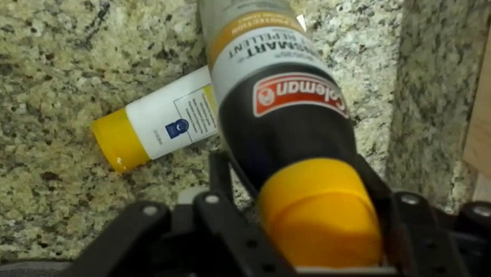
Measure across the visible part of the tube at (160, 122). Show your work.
Real span: about 4.2 cm
Edges: (147, 95), (174, 150)
Span in the image = sqrt((174 - 147)^2 + (150 - 95)^2) = 61 px
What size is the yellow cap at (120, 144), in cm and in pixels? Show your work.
Real span: about 3.9 cm
Edges: (106, 116), (132, 167)
Span in the image = sqrt((132 - 106)^2 + (167 - 116)^2) = 57 px
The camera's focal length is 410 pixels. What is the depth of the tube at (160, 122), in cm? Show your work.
Distance = focal length * real span / span in the image = 410 * 4.2 / 61 = 28.2 cm
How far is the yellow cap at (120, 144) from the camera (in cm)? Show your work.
Distance = focal length * real span / span in the image = 410 * 3.9 / 57 = 28.1 cm
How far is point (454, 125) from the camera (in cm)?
25.7
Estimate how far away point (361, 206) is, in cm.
12.0
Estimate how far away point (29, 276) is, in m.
0.337
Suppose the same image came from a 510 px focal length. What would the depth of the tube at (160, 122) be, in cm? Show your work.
Distance = focal length * real span / span in the image = 510 * 4.2 / 61 = 35.1 cm
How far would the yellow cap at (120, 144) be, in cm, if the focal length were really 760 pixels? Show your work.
Distance = focal length * real span / span in the image = 760 * 3.9 / 57 = 52.0 cm
